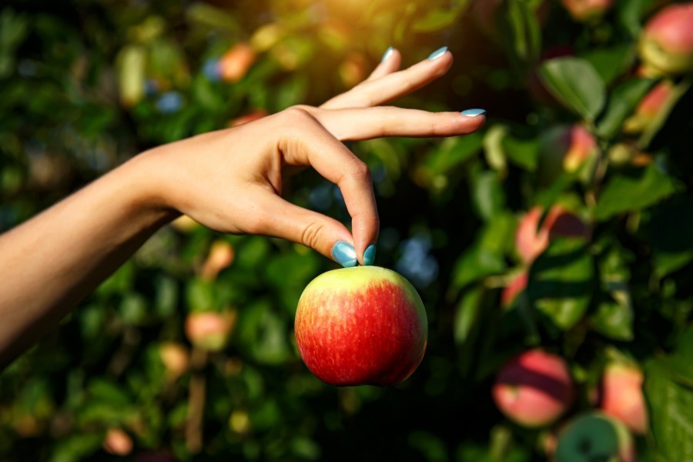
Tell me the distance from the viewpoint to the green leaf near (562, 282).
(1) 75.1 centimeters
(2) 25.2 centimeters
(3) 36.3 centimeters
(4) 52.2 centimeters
(1)
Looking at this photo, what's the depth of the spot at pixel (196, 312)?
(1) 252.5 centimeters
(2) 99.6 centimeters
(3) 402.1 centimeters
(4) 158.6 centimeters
(2)
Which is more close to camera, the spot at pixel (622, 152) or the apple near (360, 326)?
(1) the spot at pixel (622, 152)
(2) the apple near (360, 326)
(2)
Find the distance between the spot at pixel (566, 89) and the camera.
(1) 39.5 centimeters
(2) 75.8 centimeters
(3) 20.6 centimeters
(2)
